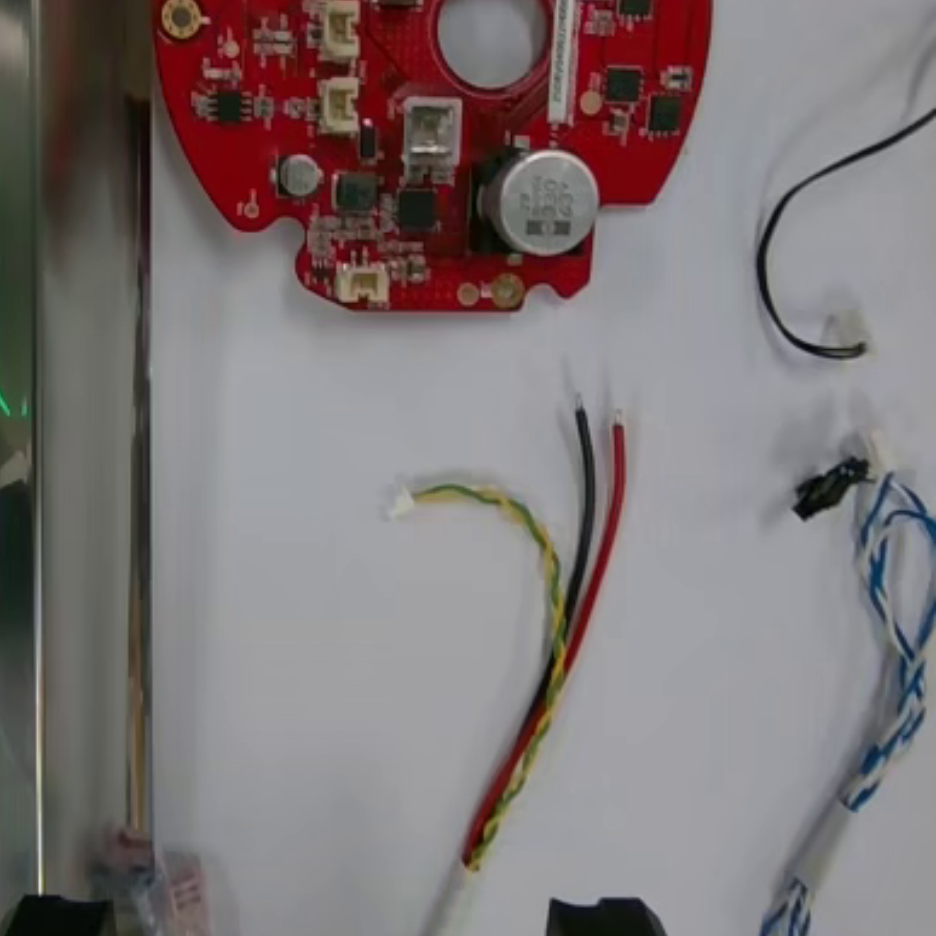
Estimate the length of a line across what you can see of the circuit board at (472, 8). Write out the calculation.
Physical size ≈ 9.0 cm
Edge pixels: (153, 8), (709, 8)
Apparent size = 709 - 153 = 556 px
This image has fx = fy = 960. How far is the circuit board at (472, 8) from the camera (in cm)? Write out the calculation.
Distance = focal length * physical size / apparent size = 960 * 9.0 / 556 = 15.5 cm
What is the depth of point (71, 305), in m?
0.153
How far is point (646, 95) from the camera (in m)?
0.159
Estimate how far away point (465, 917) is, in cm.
20.6
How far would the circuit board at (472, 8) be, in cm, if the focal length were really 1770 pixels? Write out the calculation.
Distance = focal length * physical size / apparent size = 1770 * 9.0 / 556 = 28.7 cm
